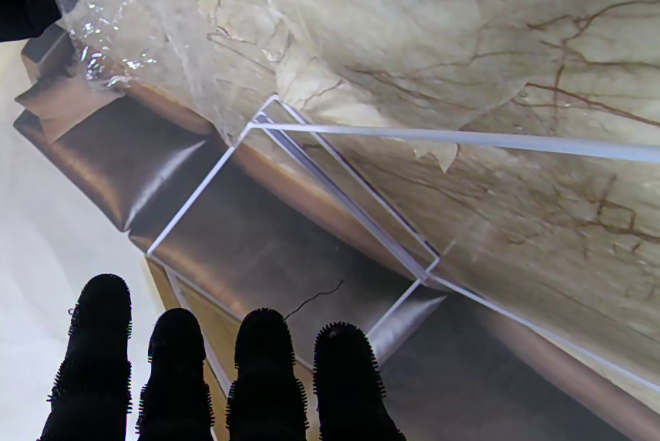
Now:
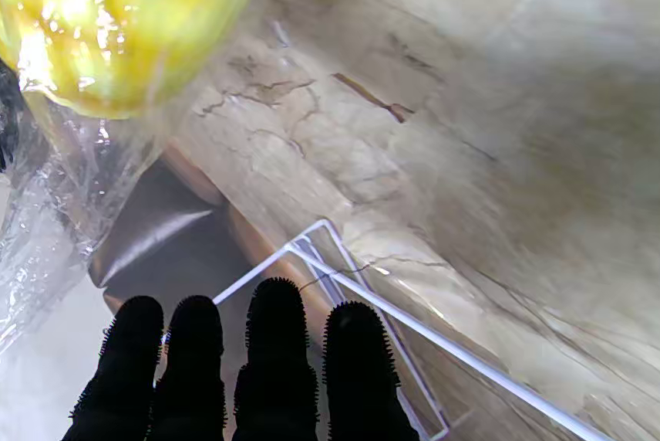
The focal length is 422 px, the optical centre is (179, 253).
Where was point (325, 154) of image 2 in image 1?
[243, 28]
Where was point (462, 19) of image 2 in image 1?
out of view
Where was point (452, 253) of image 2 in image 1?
[338, 66]
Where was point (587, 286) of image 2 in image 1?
[394, 41]
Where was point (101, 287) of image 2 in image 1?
[125, 231]
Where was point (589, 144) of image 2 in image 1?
out of view
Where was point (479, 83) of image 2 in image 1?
out of view
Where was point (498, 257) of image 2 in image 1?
[354, 50]
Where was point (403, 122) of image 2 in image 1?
out of view
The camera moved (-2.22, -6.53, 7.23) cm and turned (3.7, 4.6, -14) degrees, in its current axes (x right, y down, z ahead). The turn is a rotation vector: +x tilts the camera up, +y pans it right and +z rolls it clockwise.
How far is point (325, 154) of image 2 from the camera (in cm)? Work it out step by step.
Match in image 1: (243, 28)
Lens distortion: small
Without the rotation = (243, 28) rotated by (-3.7, -4.6, 14) degrees = (254, 81)
Parallax in y = 81 - 154 = -73 px
Pixels from centre = 81 - 253 = -172 px
Depth = (focal length · move down - pixels from centre · move ahead) / parallax = (422 · (-6.53) - (-172) · 7.23) / (-73) = (-2755.66 - (-1243.56)) / (-73) = -1512.1 / (-73) = 20.7 cm
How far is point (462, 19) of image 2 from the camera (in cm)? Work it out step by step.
Match in image 1: out of view, so can't triangulate
Depth ≈ 10.2 cm
